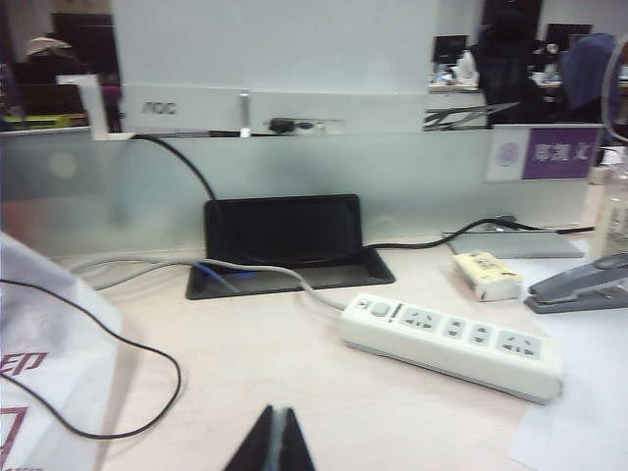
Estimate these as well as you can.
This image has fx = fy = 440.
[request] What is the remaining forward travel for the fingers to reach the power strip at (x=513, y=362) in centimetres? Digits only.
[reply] 21.2
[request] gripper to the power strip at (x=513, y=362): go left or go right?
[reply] right
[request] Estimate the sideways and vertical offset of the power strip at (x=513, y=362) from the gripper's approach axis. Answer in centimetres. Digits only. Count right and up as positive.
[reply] 16.6, -19.3
